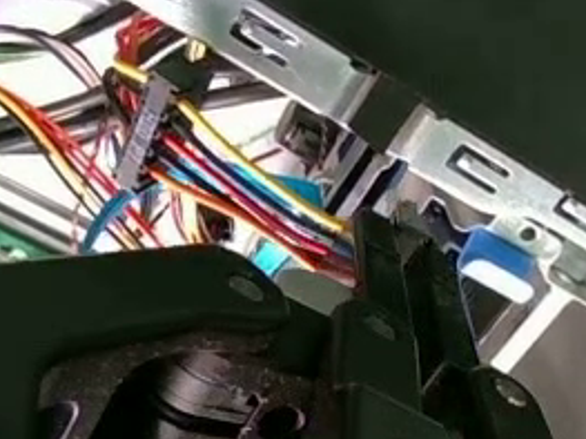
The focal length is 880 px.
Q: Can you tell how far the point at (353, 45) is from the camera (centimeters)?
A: Estimated at 15.7 centimeters.
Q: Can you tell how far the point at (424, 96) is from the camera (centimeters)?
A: Estimated at 16.1 centimeters.
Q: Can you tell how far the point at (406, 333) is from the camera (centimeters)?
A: Estimated at 12.8 centimeters.
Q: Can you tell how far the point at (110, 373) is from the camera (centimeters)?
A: Estimated at 9.5 centimeters.
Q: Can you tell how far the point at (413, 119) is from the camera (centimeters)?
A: Estimated at 16.7 centimeters.
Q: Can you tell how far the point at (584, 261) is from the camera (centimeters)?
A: Estimated at 19.6 centimeters.
